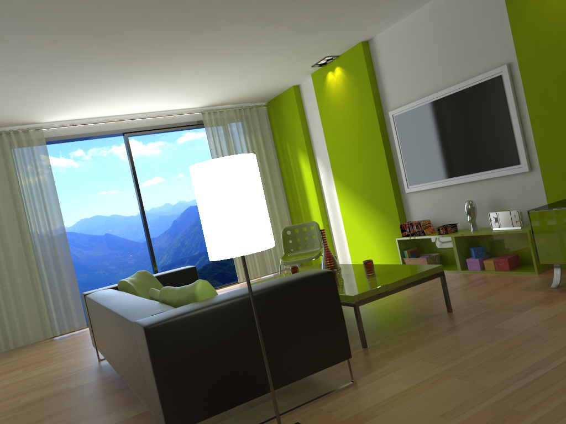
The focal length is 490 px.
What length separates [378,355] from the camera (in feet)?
9.69

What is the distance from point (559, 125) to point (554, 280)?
121cm

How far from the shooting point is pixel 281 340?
238cm

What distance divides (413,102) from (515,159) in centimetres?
131

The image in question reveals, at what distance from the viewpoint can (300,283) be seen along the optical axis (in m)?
2.47

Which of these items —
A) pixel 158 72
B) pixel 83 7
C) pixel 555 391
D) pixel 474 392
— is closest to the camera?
pixel 555 391

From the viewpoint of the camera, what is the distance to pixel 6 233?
19.0 ft

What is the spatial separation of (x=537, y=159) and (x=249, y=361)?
3167 mm

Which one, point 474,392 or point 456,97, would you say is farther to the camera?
point 456,97

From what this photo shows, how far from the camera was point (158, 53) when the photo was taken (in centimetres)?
458

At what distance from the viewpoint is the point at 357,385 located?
257 centimetres

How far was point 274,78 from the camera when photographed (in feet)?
20.9

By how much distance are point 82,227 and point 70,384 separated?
29.6 feet

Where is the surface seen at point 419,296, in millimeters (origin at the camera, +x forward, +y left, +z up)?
(4173, -1165, -718)

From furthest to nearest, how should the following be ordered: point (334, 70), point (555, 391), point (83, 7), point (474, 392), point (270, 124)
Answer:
point (270, 124) > point (334, 70) > point (83, 7) > point (474, 392) > point (555, 391)

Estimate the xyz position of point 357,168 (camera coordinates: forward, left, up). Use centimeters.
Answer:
(609, -92, 55)

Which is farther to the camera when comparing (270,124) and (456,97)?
(270,124)

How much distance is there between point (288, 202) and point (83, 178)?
22.3 feet

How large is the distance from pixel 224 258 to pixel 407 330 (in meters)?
1.84

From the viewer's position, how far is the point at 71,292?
6.09m

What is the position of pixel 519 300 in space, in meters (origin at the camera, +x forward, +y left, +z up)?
(3.43, -1.66, -0.62)

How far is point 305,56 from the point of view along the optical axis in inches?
224
